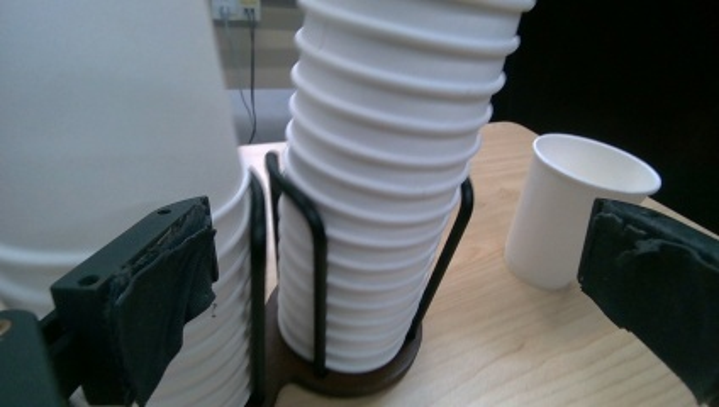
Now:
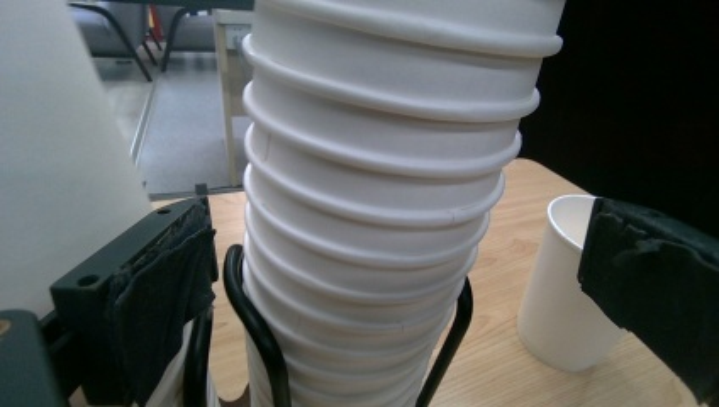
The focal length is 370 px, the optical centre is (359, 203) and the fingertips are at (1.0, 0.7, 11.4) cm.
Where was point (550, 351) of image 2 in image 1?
[532, 273]
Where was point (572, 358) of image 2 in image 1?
[552, 276]
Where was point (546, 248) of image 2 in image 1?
[531, 181]
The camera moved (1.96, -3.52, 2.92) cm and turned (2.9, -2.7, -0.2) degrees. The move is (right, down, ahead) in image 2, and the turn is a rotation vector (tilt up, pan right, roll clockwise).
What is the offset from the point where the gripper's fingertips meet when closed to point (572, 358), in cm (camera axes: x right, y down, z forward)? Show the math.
Match in image 1: (552, 276)
Lens distortion: small
With the camera's turn undone = (552, 276) rotated by (-2.9, 2.7, 0.2) degrees = (577, 299)
Parallax in y = 299 - 358 = -59 px
Pixels from centre = 299 - 203 = 96 px
Depth = (focal length * move down - pixels from centre * move ahead) / parallax = (370 * (-3.52) - 96 * 2.92) / (-59) = (-1302.4 - 280.32) / (-59) = -1582.72 / (-59) = 26.8 cm
Right of the camera ≈ 15.6 cm
Down from the camera ≈ 11.4 cm
Offset = (right, down, depth) - fingertips = (15.6, 11.4, 26.8) - (1.0, 0.7, 11.4) = (14.6, 10.7, 15.4) cm
Between the fingers? no
